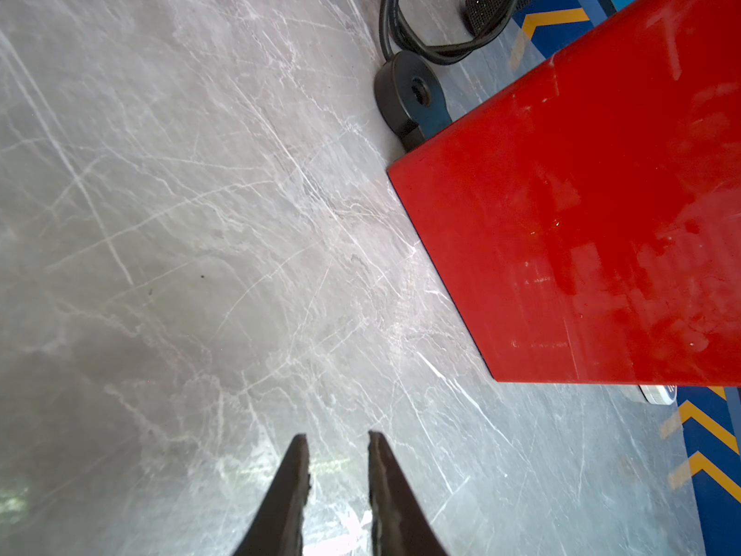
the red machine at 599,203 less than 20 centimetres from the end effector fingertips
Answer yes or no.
yes

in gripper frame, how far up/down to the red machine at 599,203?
up: 4.7 centimetres

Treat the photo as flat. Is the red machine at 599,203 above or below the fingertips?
above

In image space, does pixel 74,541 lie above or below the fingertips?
below

